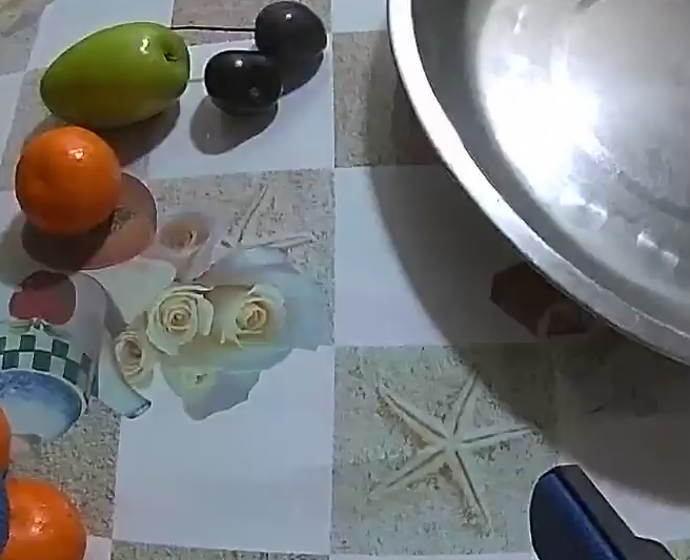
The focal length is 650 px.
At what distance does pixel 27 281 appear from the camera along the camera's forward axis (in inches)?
8.16

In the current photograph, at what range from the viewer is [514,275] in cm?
19.7

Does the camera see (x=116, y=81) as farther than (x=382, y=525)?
Yes

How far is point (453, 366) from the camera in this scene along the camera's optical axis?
0.617ft

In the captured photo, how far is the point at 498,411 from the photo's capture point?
0.598 feet

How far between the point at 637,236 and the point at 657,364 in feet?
0.139

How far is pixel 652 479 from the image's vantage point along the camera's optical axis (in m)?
0.171

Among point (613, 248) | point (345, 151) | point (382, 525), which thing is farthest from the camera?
point (345, 151)

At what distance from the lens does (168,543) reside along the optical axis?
0.174 m

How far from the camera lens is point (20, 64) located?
0.807 ft

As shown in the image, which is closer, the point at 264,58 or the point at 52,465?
the point at 52,465

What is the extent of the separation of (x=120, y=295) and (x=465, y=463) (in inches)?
4.78

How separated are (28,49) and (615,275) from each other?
252 mm

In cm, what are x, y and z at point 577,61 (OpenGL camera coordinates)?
(9.0, 8.2, -22.3)

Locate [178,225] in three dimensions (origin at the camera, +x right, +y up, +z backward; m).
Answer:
(-0.056, 0.019, -0.211)

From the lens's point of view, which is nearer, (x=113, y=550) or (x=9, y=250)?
(x=113, y=550)

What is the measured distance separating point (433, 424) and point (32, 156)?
0.152 m

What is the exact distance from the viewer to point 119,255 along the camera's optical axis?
20.9 centimetres

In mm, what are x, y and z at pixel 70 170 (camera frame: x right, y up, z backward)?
(-86, 35, -189)

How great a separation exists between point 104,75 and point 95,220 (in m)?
0.051

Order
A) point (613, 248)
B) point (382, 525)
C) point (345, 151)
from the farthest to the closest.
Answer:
point (345, 151)
point (613, 248)
point (382, 525)

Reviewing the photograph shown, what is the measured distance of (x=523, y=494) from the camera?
0.173 m

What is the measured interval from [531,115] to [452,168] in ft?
0.198
